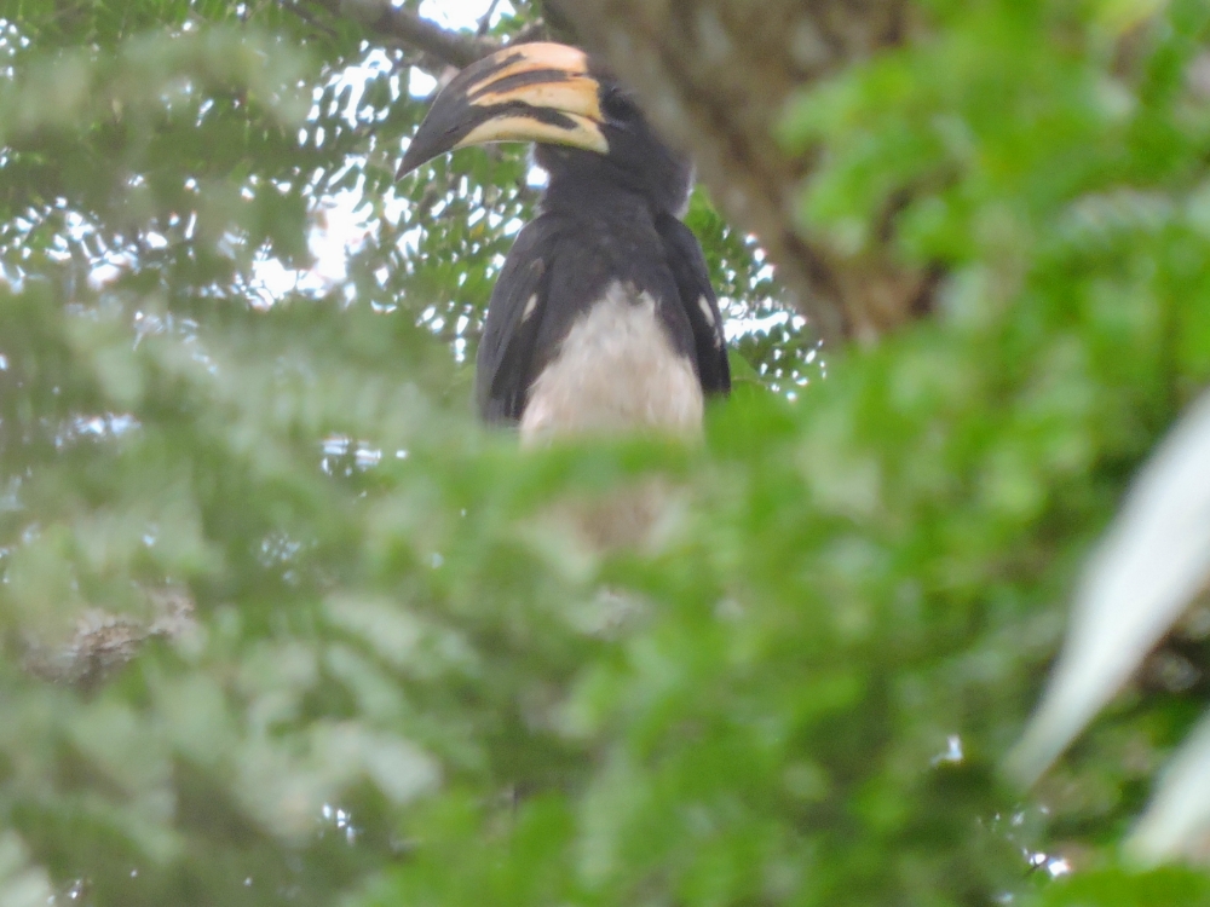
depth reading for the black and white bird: 1.53 m
